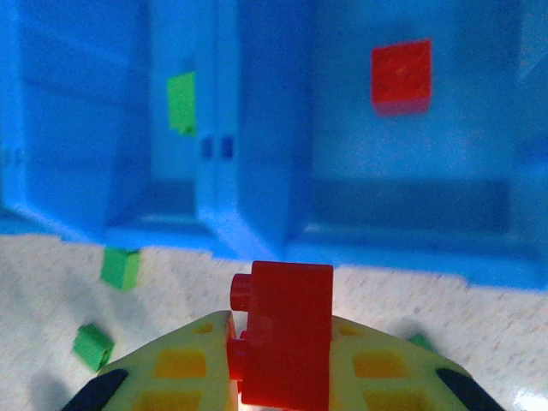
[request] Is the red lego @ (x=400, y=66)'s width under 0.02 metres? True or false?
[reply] False.
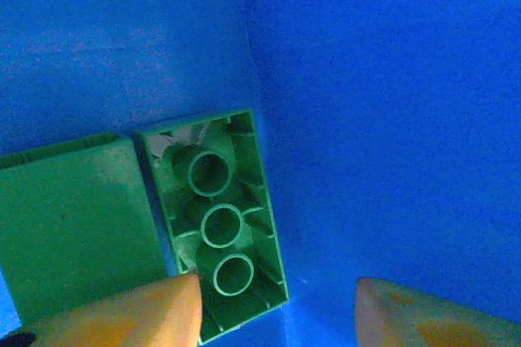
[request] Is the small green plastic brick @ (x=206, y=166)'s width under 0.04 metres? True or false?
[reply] True.
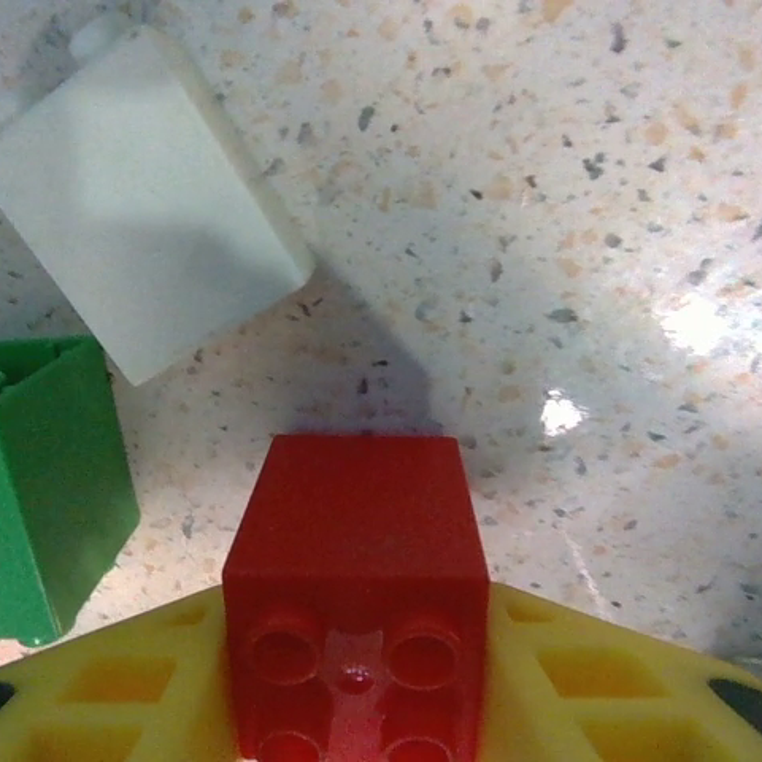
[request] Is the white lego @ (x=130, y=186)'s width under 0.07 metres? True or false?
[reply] True.
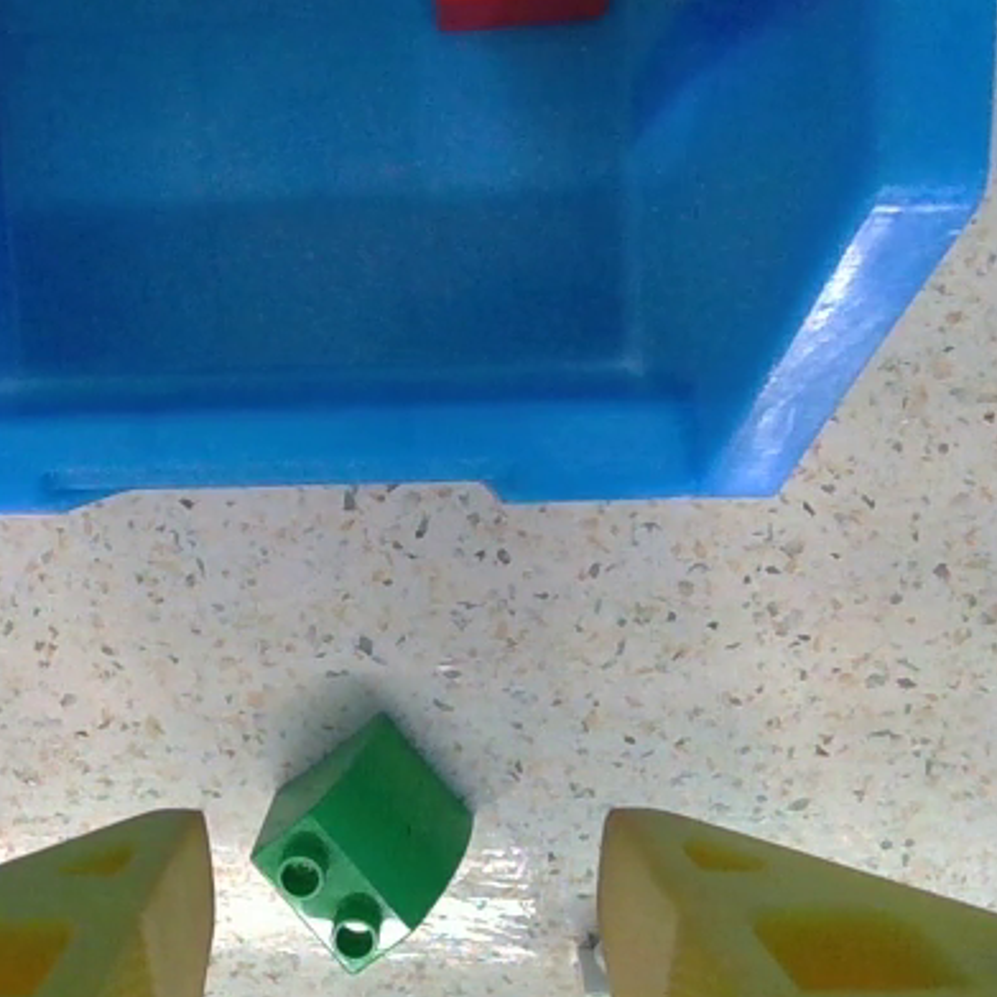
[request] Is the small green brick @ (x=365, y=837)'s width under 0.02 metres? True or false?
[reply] False.
